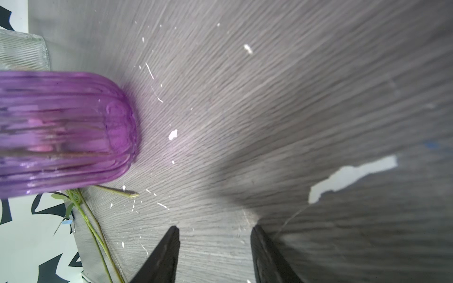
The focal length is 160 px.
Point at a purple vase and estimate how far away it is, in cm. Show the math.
Location: (68, 131)
Endpoints: (68, 72), (68, 188)
Size in the image = 188 - 72 = 116 px
Actual size ≈ 9.0 cm
Distance = focal length * actual size / size in the image = 160 * 9.0 / 116 = 12.4 cm
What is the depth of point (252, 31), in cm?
7.9
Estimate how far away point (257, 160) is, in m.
0.088
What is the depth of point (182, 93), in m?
0.116
